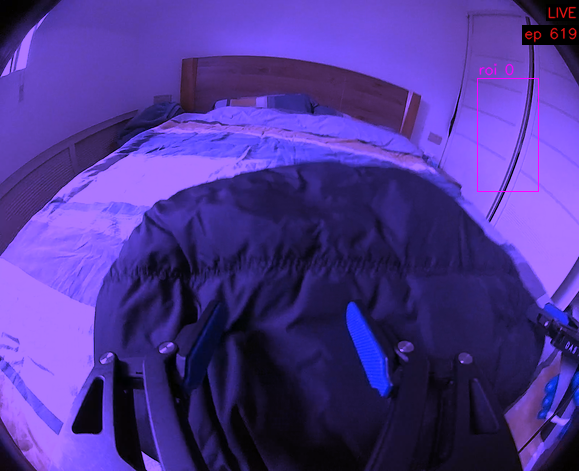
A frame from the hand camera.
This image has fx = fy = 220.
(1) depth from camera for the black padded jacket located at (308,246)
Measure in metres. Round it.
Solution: 0.16
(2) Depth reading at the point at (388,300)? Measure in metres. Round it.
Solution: 0.15
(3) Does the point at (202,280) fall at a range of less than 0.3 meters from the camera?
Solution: Yes
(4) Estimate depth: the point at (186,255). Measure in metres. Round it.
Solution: 0.15
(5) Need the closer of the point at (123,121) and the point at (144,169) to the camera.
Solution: point at (144,169)
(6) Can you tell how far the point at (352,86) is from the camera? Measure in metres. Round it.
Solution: 1.31
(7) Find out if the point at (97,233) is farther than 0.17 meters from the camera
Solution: Yes
